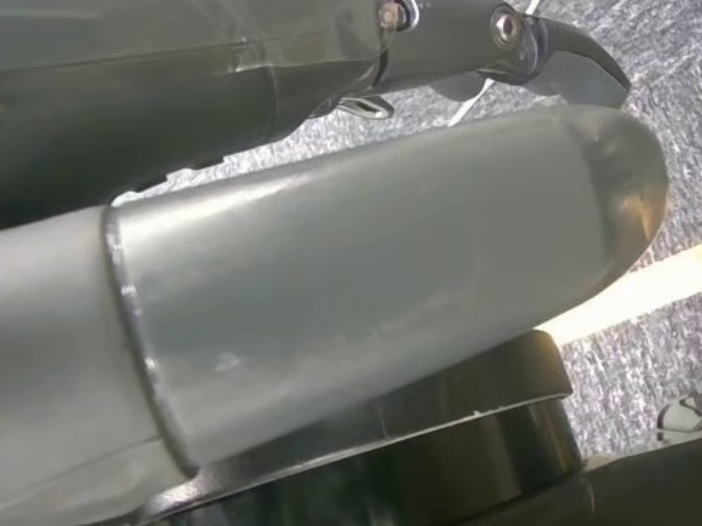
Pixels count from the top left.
Estimate how far from the lens the spot at pixel (696, 125) is.
A) 57.2 cm B) 28.4 cm C) 14.1 cm

A

Tell me if the spot at pixel (689, 103) is farther away than the spot at pixel (689, 509).
A) No B) Yes

B

If I'm looking through this camera, how far away is the spot at pixel (658, 35)?
A) 60.6 cm B) 144.1 cm C) 93.5 cm D) 222.1 cm

A

I want to know how far the spot at pixel (691, 495) is from the spot at pixel (696, 125).
A) 83.6 cm B) 55.4 cm

B

Find the distance between the spot at pixel (661, 60) and the camera.
A) 131.8 cm B) 60.3 cm

B

The spot at pixel (618, 383): more than 100 cm from the lens or not?
A) No B) Yes

A

